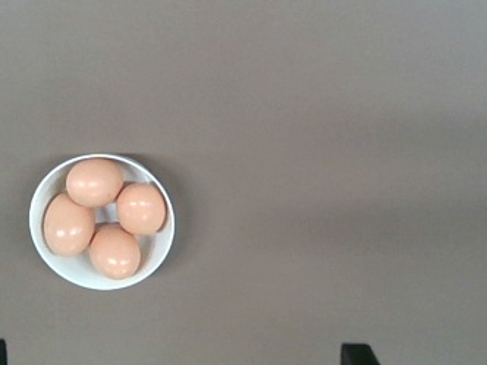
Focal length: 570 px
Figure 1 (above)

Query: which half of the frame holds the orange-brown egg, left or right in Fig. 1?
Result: Left.
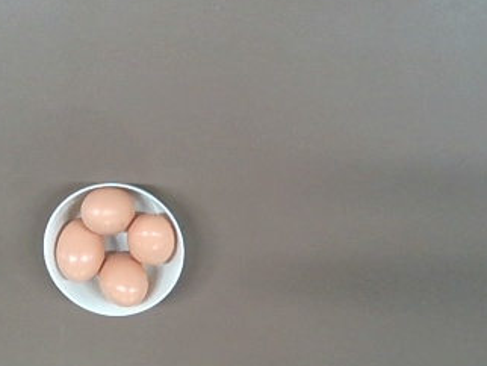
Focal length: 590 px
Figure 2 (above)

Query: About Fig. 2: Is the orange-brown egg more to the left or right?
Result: Left.
